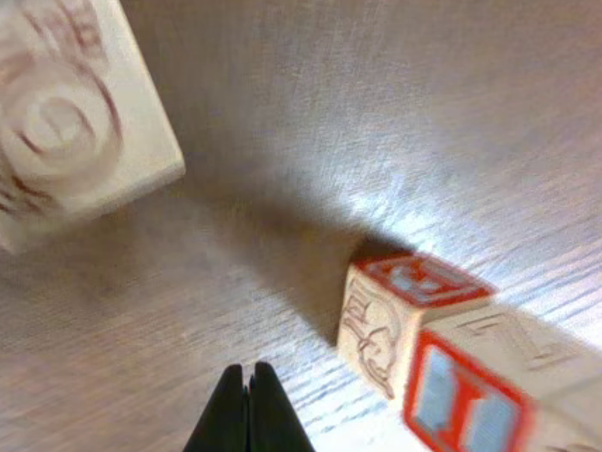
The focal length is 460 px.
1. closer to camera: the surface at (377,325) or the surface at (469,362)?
The surface at (469,362).
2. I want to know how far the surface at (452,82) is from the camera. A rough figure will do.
14 cm.
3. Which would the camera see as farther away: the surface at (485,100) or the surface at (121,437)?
The surface at (485,100).
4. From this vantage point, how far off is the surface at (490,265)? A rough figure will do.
17 cm.
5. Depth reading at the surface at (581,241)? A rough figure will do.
20 cm.
